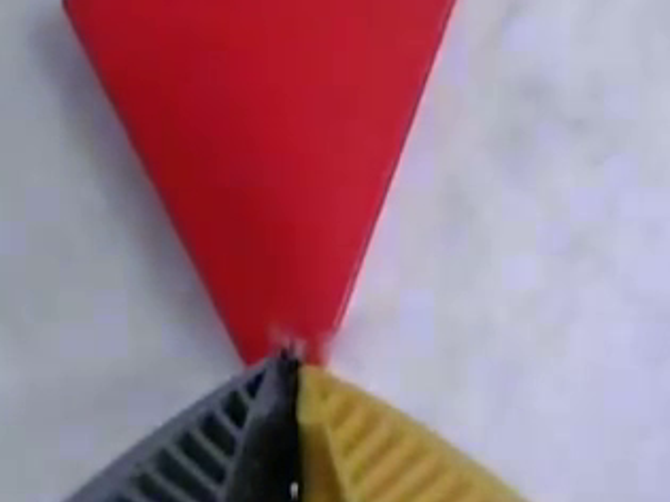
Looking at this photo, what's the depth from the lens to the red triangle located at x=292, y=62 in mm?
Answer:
Roughly 125 mm
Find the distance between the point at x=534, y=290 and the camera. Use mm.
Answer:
Roughly 136 mm
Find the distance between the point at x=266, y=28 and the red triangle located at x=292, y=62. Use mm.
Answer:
Roughly 5 mm
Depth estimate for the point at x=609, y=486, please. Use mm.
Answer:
Roughly 139 mm
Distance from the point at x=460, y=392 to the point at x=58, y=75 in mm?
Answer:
Roughly 72 mm
